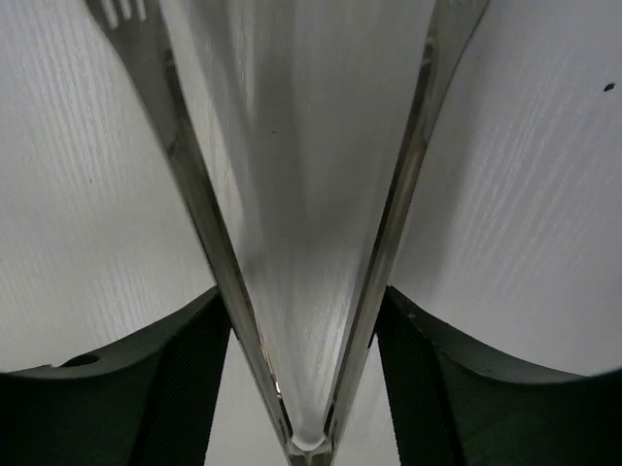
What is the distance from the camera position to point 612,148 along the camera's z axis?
0.112 m

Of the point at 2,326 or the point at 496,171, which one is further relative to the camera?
the point at 2,326

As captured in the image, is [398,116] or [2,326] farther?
[2,326]

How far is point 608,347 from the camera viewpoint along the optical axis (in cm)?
15.4

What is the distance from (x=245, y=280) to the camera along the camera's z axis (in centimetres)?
15.2

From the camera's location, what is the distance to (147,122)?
0.121 meters

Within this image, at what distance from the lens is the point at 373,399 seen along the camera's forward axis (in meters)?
0.187

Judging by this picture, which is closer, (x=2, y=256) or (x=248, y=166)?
(x=248, y=166)

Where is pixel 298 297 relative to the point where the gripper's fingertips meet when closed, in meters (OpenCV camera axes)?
(-0.001, 0.005, 0.005)

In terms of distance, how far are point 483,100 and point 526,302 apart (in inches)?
3.22

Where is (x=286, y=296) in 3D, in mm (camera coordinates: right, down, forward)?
(-10, 24, 154)

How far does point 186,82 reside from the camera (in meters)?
0.113

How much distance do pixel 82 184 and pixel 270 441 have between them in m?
0.169

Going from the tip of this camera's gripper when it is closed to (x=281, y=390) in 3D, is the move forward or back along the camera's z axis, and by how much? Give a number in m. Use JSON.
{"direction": "forward", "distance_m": 0.039}

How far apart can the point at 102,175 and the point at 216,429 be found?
0.157 m

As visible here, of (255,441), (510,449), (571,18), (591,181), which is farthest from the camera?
(255,441)

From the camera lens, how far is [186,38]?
10.7cm

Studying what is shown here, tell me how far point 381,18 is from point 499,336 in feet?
0.421

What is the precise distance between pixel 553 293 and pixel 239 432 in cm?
17.6

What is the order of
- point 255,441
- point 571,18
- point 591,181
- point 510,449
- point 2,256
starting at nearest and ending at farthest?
point 510,449
point 571,18
point 591,181
point 2,256
point 255,441

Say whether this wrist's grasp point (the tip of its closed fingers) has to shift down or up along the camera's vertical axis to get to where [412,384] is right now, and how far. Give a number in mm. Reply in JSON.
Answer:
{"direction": "down", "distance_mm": 18}

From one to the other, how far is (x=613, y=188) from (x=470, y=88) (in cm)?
5.8

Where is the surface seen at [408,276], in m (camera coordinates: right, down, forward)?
(0.037, 0.015, 0.144)

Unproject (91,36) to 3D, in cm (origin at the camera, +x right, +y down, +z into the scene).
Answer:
(-6.3, -5.8, 10.9)

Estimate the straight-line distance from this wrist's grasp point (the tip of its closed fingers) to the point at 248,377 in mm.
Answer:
67

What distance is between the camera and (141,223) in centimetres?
14.3

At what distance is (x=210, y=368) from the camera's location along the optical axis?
0.385 ft
